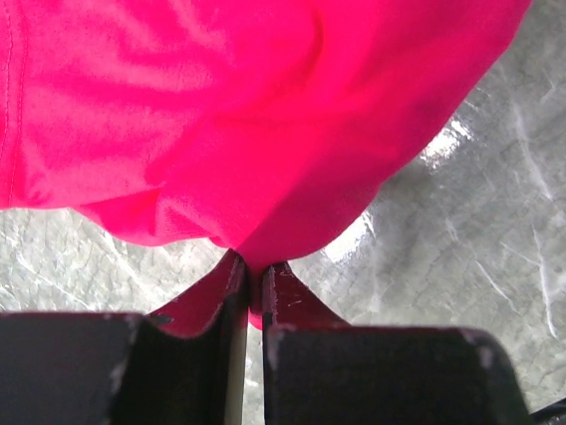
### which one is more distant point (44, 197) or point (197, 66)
Farther: point (44, 197)

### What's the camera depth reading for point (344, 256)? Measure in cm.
About 18.2 cm from the camera.

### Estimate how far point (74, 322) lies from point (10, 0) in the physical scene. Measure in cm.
~19.8 cm

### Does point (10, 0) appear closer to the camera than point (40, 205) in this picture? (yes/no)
yes

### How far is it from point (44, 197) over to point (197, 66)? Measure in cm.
About 11.1 cm apart.

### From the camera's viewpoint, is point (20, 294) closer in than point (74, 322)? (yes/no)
no

